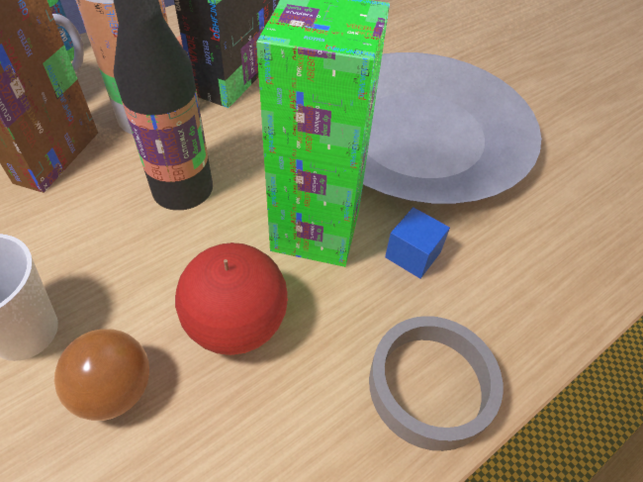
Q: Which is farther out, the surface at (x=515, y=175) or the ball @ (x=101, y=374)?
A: The surface at (x=515, y=175)
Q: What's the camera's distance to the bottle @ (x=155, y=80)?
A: Roughly 37.8 centimetres
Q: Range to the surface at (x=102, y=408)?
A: Roughly 33.5 centimetres
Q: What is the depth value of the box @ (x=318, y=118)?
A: Roughly 33.3 centimetres
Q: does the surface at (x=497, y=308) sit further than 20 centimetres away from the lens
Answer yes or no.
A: Yes
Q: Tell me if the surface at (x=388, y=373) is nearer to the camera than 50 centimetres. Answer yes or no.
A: Yes
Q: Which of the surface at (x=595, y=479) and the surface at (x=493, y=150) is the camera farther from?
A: The surface at (x=595, y=479)
